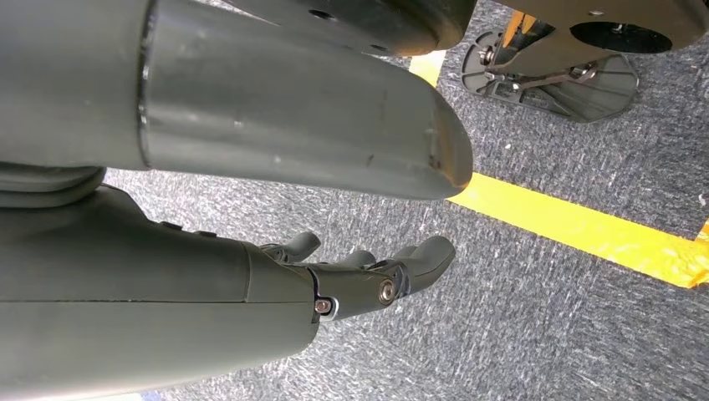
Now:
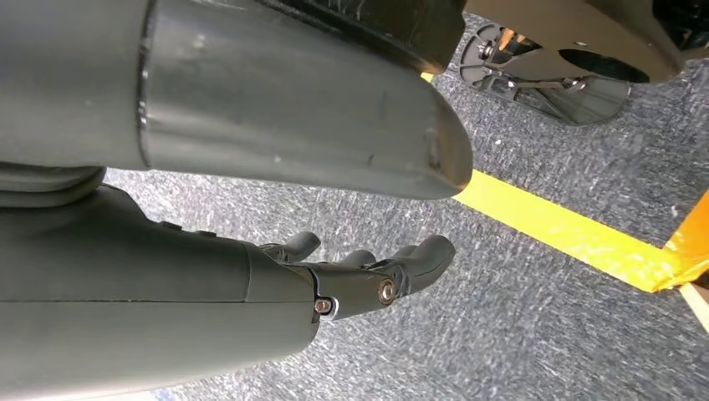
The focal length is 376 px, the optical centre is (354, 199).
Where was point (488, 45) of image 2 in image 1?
[489, 50]
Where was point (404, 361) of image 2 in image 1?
[430, 382]
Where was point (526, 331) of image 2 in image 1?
[558, 340]
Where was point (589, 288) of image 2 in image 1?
[620, 289]
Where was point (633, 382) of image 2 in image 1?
[682, 387]
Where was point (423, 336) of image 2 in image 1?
[449, 353]
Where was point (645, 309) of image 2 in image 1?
[685, 306]
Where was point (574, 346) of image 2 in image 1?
[612, 352]
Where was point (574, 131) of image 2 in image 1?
[585, 128]
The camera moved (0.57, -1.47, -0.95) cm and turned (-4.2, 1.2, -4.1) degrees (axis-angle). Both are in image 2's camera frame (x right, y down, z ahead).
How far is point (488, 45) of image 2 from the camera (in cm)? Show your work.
In image 1: (489, 50)
Lens distortion: small
Without the rotation = (489, 50) rotated by (4.2, -1.2, 4.1) degrees = (496, 29)
Parallax in y = 29 − 45 = -16 px
Pixels from centre = 29 − 199 = -170 px
Depth = (focal length × move down − pixels from centre × move ahead) / parallax = (376 × (-1.47) − (-170) × (-0.95)) / (-16) = (-552.72 − 161.5) / (-16) = -714.22 / (-16) = 44.6 cm
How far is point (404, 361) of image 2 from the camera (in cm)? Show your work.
In image 1: (430, 382)
Lens distortion: small
Without the rotation = (430, 382) rotated by (4.2, -1.2, 4.1) degrees = (408, 353)
Parallax in y = 353 − 361 = -8 px, too small to triangulate
Estimated depth ≈ 54.3 cm
